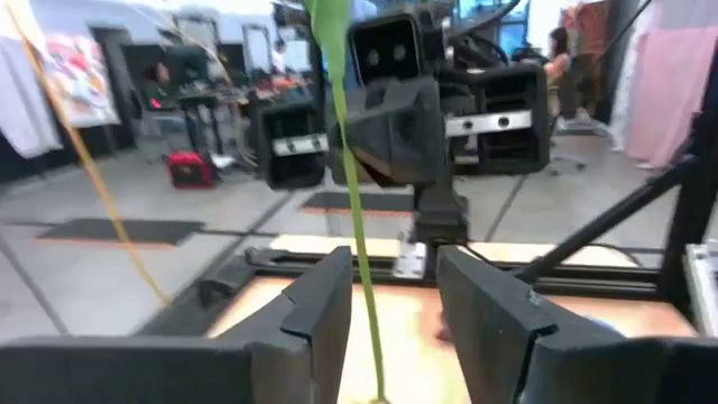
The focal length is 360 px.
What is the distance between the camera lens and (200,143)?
4.290 m

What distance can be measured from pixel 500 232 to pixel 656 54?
104.47 inches

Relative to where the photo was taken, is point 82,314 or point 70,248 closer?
point 82,314

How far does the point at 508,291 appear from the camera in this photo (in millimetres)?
75

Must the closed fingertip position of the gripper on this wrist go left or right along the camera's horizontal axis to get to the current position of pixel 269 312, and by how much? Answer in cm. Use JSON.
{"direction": "left", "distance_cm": 2.7}

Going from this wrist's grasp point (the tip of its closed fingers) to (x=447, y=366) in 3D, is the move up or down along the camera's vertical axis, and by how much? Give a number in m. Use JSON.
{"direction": "down", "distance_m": 0.199}

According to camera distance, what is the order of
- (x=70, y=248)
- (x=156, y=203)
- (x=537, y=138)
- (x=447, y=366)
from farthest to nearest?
(x=156, y=203)
(x=70, y=248)
(x=447, y=366)
(x=537, y=138)

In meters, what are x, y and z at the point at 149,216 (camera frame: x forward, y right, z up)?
(3.405, -2.000, -0.099)

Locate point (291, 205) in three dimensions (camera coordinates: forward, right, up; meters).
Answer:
(3.424, -0.666, -0.004)

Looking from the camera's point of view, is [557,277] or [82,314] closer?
[557,277]

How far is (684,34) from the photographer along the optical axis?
10.207 ft

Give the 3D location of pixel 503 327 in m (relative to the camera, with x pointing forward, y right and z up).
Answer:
(0.068, 0.026, -0.023)

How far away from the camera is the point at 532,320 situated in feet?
0.208

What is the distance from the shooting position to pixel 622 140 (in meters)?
4.122

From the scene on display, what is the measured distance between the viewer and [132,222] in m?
3.285

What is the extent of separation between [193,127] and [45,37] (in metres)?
2.423

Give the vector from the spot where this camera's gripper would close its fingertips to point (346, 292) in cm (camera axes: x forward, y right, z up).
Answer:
(-2.1, -1.4, -0.2)

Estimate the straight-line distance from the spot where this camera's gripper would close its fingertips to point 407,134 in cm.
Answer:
12.0

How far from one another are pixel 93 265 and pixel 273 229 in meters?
1.295

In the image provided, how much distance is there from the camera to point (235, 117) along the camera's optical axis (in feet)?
14.874

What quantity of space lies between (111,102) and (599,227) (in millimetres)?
6284

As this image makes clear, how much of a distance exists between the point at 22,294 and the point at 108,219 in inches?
45.34

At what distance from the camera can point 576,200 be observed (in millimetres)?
3006

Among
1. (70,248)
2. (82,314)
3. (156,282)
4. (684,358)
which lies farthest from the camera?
(70,248)

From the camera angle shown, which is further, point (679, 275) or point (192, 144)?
point (192, 144)

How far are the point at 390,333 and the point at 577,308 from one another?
30.4 cm

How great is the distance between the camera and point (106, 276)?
2.449 m
